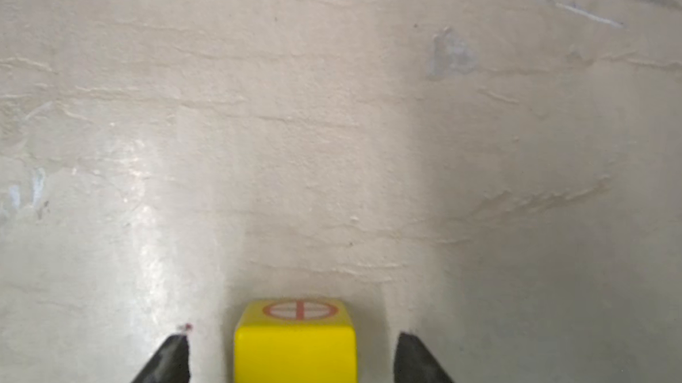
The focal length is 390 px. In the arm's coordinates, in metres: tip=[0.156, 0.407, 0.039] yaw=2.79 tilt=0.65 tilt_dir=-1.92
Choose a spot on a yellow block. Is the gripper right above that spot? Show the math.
Yellow block: at (296, 336)
Going straight down, the gripper lands at: (288, 364)
Offset right in the image: about 0.002 m
Offset up in the image: about 0.006 m
Image right, in the arm's axes = (cos(yaw), sin(yaw)) = (cos(2.79), sin(2.79)) = (-0.939, 0.344)
Image up, in the arm's axes = (-sin(yaw), cos(yaw)) = (-0.344, -0.939)
Move = offset right * image right + offset up * image up = 0.002 * (-0.939, 0.344) + 0.006 * (-0.344, -0.939) = (-0.004, -0.005) m
Target = tip + move = (0.156, 0.407) + (-0.004, -0.005) = (0.152, 0.402) m
Length of the move = sqrt((-0.004)^2 + (-0.005)^2) = 0.006 m
Lined up (within 0.02 m)? 0.006 < 0.02, so yes
